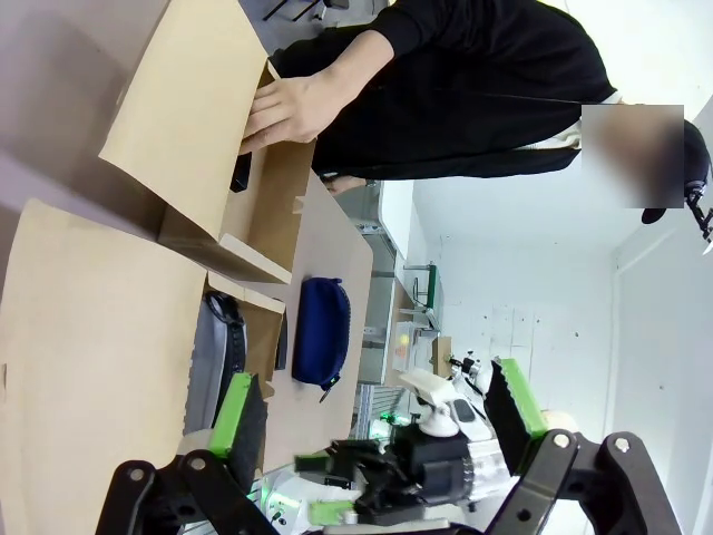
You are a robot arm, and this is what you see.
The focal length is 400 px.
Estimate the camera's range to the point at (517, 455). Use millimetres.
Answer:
105 mm
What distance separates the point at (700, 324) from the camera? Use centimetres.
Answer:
190.7 cm
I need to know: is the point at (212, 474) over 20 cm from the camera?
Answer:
No
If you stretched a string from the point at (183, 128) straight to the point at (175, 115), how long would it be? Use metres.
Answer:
0.016 m
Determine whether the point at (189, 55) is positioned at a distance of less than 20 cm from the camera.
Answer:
No
